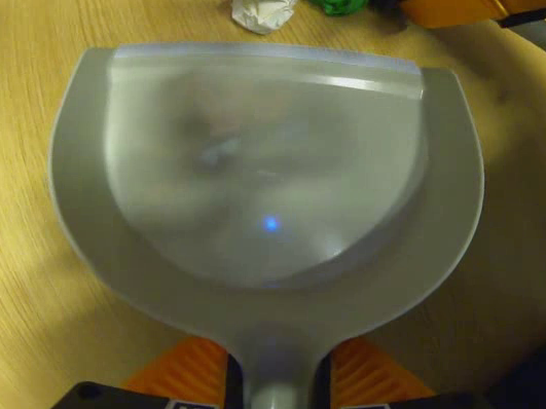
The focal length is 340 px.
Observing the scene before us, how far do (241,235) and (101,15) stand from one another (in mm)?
185

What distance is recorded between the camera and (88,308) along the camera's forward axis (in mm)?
158

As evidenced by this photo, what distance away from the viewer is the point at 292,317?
130mm

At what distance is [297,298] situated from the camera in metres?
0.144

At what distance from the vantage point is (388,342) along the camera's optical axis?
0.586 feet

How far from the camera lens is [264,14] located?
0.163 m

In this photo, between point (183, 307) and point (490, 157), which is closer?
point (183, 307)

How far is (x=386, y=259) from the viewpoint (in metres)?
0.152

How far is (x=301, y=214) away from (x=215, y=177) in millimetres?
47

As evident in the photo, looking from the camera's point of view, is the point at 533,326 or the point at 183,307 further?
the point at 533,326

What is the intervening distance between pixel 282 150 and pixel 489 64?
0.203m

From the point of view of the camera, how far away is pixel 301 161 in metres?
0.161

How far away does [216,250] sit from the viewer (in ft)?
0.511

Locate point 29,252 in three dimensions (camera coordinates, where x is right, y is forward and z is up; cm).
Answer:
(-14.4, 15.4, -3.5)

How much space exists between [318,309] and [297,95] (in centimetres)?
11.7

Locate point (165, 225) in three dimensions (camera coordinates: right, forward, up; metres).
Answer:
(-0.053, 0.154, -0.012)

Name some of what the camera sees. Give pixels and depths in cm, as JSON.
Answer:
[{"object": "wooden desktop", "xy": [29, 16], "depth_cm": 15.1}, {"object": "dustpan", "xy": [265, 171], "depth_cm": 16.0}, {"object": "white paper wad", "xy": [265, 3], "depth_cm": 15.8}]
